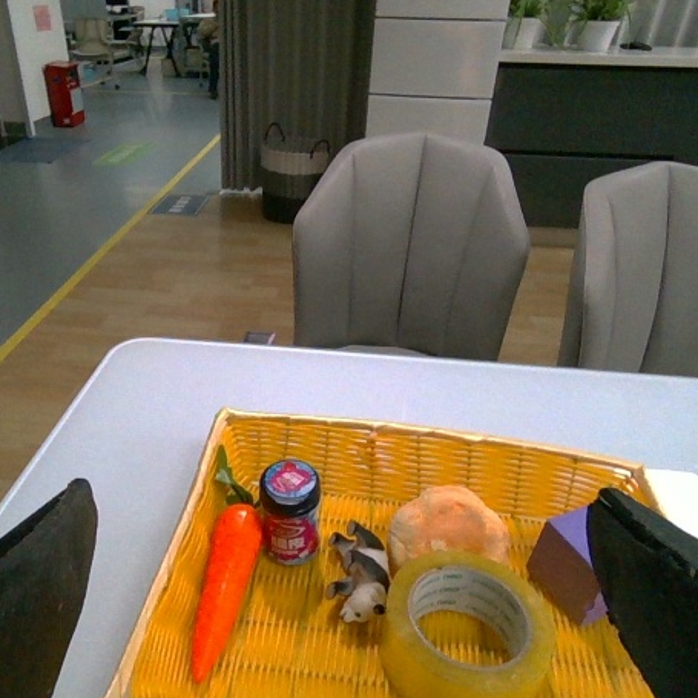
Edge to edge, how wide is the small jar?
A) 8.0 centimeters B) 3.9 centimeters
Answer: B
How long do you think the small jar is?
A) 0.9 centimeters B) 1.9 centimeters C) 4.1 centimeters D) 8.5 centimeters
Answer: D
